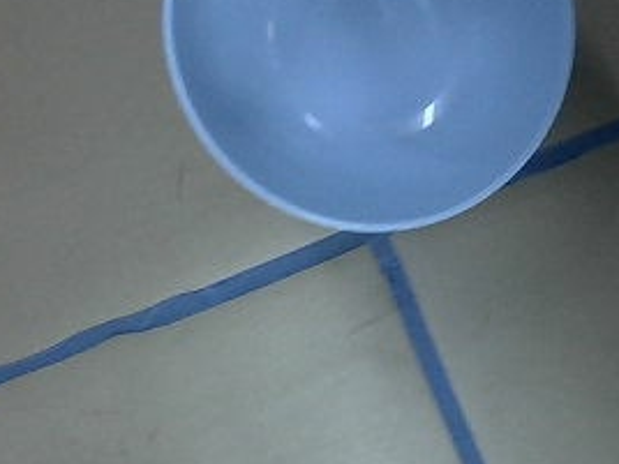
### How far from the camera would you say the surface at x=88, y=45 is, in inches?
18.9 in

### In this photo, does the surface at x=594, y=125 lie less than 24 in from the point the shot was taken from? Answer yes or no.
Yes

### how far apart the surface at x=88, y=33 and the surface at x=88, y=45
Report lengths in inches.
0.2 in

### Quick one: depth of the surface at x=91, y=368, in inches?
19.4 in

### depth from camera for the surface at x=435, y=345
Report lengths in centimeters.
48.2 cm

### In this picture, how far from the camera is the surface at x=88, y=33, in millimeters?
479 mm

